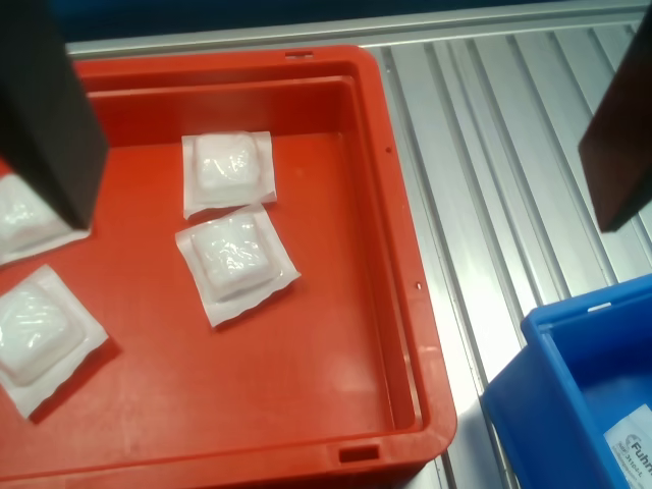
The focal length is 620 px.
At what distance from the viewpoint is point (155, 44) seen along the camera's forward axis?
564mm

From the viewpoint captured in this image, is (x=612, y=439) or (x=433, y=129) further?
(x=433, y=129)

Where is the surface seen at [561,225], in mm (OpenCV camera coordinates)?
(186, -10, 493)

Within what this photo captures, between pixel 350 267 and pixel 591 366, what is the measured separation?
183mm

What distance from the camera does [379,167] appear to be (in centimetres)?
41.7

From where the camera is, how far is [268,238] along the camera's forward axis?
18.23 inches

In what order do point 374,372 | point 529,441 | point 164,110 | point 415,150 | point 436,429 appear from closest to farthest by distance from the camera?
point 436,429, point 529,441, point 374,372, point 164,110, point 415,150

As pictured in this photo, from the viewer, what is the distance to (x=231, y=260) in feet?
1.409

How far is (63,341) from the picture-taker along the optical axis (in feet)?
1.346

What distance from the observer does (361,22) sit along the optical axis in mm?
589

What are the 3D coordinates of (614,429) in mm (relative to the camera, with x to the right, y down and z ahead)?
(181, 120, 394)

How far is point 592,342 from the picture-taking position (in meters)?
0.394

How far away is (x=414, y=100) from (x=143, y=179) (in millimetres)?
241

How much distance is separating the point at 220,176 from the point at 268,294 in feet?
0.327

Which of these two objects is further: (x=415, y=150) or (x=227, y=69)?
(x=415, y=150)

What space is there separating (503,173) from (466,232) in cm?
6.8

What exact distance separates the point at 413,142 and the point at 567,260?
15.6 centimetres

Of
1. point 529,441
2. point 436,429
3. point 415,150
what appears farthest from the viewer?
point 415,150

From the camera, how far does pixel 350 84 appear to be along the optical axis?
469 millimetres

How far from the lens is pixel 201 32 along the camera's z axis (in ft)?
1.897

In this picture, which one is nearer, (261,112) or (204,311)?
(204,311)

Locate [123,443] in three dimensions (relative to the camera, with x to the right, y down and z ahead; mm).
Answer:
(-129, 131, 400)

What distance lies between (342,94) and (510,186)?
15.7 centimetres
